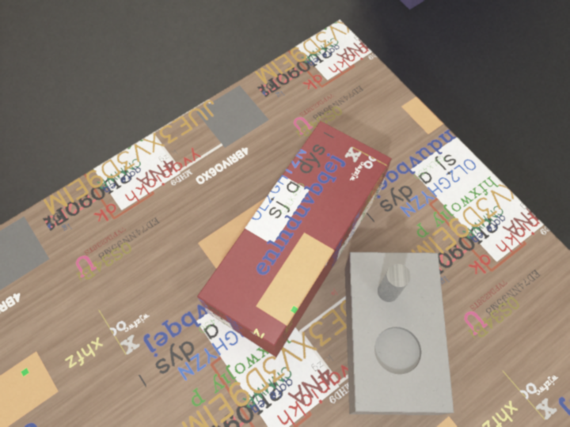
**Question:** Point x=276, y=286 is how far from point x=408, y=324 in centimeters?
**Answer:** 9.8

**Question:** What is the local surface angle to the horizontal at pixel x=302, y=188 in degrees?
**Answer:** 0

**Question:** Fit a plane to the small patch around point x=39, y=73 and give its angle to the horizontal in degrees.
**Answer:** 0

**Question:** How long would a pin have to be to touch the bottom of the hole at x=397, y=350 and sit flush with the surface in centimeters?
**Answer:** 0.5

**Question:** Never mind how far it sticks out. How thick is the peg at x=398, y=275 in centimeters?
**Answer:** 1.6

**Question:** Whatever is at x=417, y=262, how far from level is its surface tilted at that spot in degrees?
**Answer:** 0

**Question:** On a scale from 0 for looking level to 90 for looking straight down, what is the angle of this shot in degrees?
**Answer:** 68

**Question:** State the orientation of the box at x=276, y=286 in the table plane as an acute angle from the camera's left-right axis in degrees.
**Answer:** 58

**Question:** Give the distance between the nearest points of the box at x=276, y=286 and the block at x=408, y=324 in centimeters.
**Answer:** 0.9

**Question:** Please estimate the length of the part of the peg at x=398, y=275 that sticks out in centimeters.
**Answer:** 4.2

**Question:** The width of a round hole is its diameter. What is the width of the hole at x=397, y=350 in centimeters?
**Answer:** 3.3

